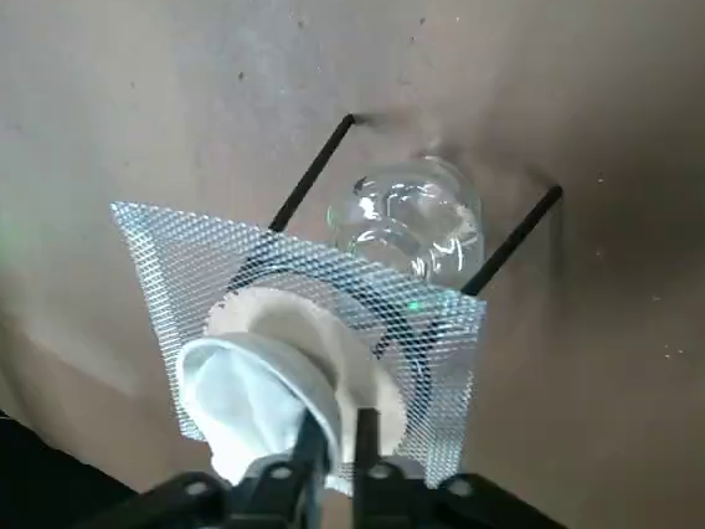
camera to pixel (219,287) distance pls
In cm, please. 16.6 cm
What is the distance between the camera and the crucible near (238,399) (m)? 0.161 m
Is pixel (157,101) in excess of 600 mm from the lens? nope
